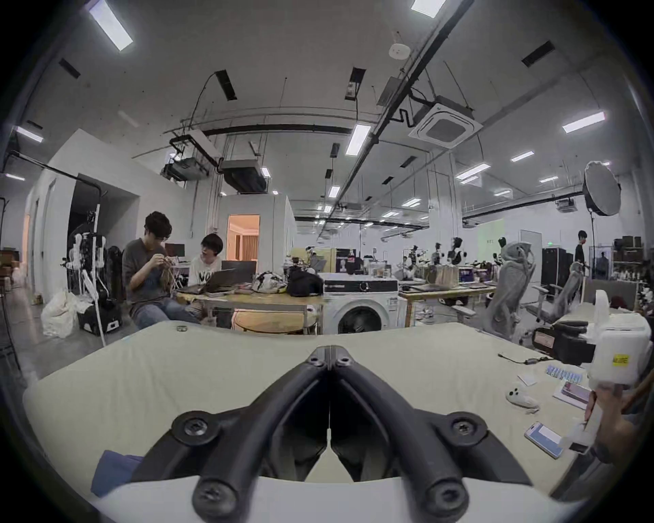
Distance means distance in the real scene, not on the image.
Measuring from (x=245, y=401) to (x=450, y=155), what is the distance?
854.0 cm

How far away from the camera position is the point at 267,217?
6021 millimetres

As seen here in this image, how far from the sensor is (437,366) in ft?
2.065

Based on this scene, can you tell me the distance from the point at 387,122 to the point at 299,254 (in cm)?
529.2

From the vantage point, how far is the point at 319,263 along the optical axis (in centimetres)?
602.0

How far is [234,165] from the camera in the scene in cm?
435.9

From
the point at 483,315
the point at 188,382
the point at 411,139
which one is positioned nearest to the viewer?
the point at 188,382

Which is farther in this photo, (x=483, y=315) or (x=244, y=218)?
(x=244, y=218)

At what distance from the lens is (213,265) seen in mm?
1736

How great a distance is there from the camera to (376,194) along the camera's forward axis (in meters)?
9.090

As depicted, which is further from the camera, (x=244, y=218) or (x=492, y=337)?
(x=244, y=218)

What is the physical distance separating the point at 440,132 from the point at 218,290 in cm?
393.9

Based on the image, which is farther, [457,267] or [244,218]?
[244,218]

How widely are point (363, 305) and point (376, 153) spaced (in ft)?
23.530

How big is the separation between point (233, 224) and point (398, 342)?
21.545 feet

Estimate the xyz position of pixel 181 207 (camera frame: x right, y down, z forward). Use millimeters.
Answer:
(-4352, -1631, 4586)

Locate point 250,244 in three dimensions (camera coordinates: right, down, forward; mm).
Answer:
(-2643, -612, 6307)

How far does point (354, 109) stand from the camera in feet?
14.293

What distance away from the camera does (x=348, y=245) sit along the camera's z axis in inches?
337.27

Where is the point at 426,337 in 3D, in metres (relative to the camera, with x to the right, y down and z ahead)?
(0.565, 0.427, 0.957)

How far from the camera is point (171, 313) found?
3.767 ft

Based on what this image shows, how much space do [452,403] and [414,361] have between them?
30.4cm

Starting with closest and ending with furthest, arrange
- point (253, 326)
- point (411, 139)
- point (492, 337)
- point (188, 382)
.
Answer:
point (188, 382) < point (492, 337) < point (253, 326) < point (411, 139)
